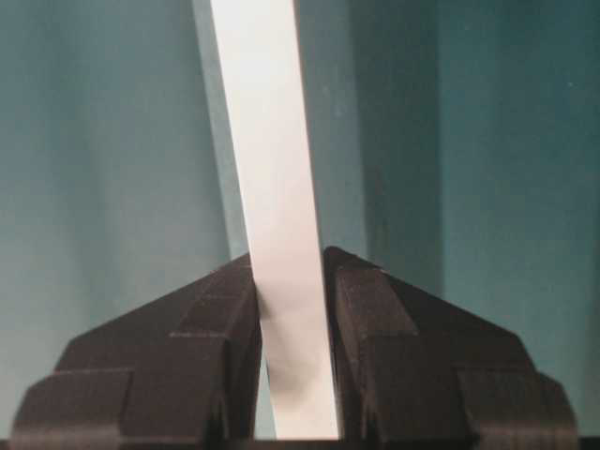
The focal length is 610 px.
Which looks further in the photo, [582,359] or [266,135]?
[582,359]

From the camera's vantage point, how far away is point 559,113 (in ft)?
0.738

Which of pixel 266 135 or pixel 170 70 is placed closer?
pixel 266 135

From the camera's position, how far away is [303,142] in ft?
0.385

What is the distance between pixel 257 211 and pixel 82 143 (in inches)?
5.88

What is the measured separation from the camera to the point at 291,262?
126mm

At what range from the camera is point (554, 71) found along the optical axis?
220 mm

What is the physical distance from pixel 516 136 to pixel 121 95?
0.503 feet

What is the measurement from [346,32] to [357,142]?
4.1 centimetres

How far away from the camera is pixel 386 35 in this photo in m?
0.224

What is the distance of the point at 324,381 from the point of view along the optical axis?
13.4 centimetres

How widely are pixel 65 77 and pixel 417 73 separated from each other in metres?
0.135

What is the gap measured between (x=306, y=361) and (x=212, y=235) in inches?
5.31

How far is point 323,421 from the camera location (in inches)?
5.45

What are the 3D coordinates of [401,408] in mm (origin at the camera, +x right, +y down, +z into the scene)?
(12, 20, 71)

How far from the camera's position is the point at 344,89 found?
0.761 ft

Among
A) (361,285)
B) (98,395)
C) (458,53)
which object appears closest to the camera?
(98,395)

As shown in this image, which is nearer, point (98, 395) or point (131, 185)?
point (98, 395)

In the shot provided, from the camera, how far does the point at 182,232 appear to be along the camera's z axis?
25.9 centimetres

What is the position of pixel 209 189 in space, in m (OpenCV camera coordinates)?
(-0.036, -0.018, 0.252)

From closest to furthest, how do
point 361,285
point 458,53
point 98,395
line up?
point 98,395 < point 361,285 < point 458,53

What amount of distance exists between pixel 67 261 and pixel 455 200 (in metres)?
0.164

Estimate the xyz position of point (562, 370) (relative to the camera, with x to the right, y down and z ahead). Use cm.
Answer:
(11.6, 6.0, 26.6)
